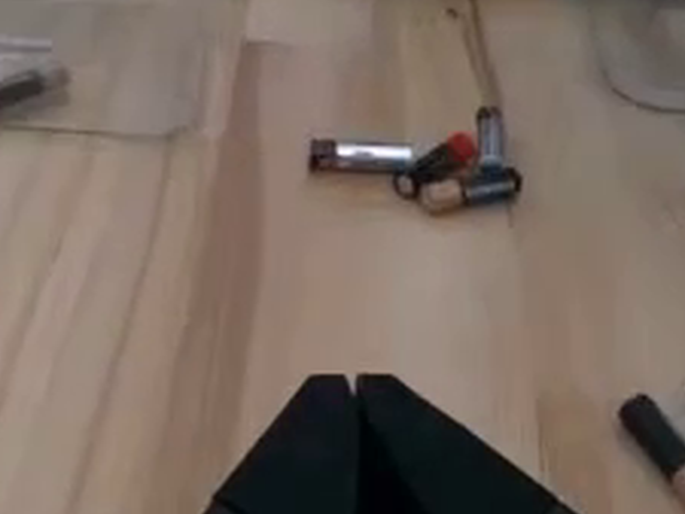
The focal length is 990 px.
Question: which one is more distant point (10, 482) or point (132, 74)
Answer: It would be point (132, 74).

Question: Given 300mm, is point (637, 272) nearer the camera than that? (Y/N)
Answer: N

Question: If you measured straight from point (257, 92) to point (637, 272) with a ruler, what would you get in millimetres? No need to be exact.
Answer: About 217mm.

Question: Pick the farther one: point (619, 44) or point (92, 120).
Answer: point (619, 44)

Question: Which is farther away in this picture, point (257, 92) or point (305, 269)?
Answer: That's point (257, 92).

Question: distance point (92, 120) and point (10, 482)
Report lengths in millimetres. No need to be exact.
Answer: I'd say 213mm.

